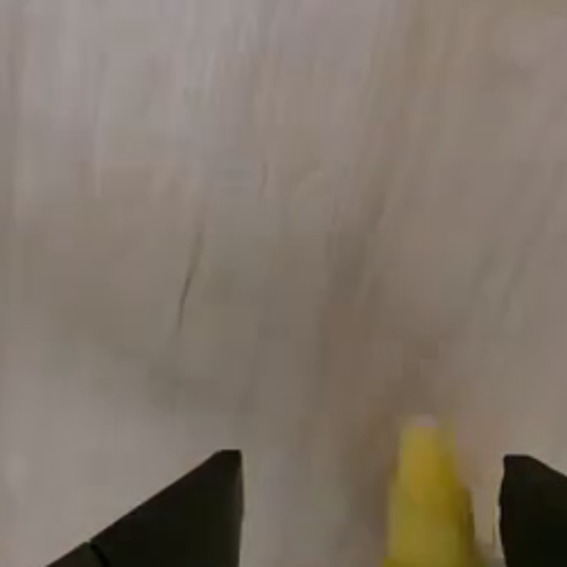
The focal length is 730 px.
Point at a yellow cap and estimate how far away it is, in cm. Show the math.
Pixel: (432, 554)
Edges: (389, 515), (470, 515)
Size in pixels = 470 - 389 = 81 px
Physical size ≈ 1.3 cm
Depth = focal length × physical size / size in pixels = 730 × 1.3 / 81 = 11.7 cm
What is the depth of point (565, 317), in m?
0.110
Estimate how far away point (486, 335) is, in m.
0.112
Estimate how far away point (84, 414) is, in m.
0.118
